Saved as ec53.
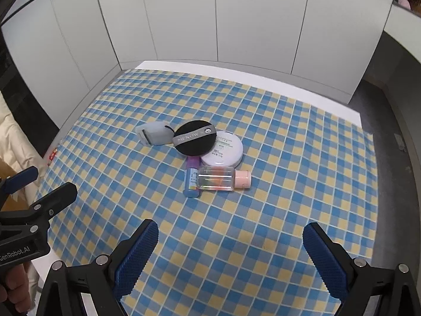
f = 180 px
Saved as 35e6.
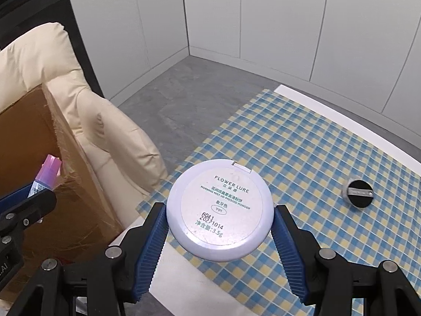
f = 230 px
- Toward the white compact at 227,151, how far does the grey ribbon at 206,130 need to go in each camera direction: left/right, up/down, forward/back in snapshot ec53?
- right 1.0 in, then down 1.0 in, then forward 0.1 in
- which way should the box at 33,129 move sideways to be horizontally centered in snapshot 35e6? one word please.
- right
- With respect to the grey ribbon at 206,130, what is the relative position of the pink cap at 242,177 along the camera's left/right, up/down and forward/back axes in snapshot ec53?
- right 1.7 in, then down 2.3 in, then back 0.8 in
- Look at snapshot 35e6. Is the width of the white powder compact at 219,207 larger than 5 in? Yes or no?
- no
